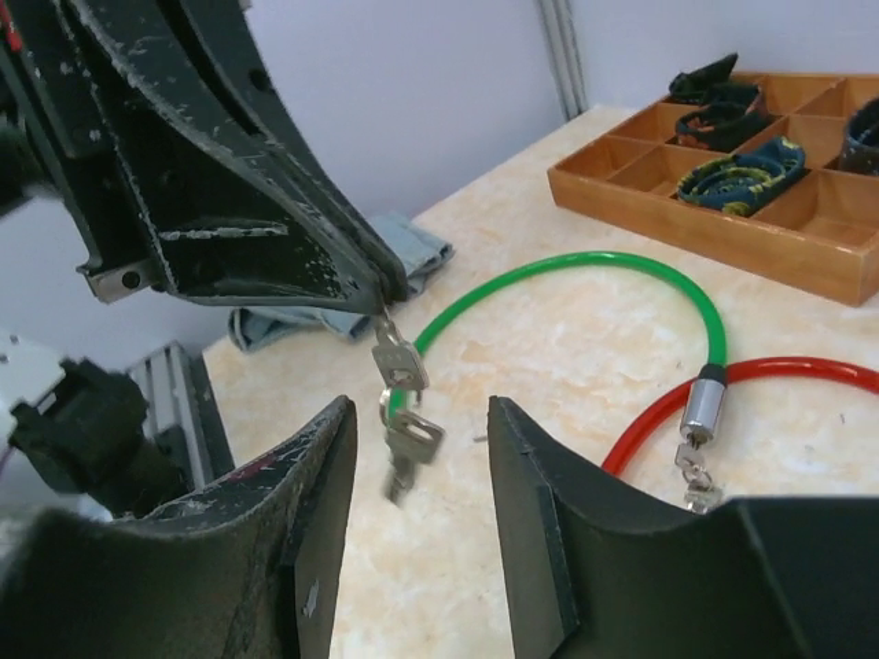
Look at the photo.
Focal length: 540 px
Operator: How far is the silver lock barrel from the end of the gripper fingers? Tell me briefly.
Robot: I'd put it at 245 mm.
